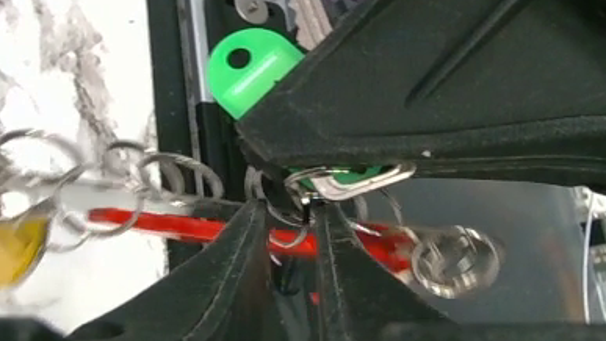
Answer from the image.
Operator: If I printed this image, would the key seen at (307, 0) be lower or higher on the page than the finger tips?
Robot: Higher.
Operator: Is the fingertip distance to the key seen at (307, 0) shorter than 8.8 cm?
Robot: Yes.
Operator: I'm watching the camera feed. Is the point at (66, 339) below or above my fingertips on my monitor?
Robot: Below.
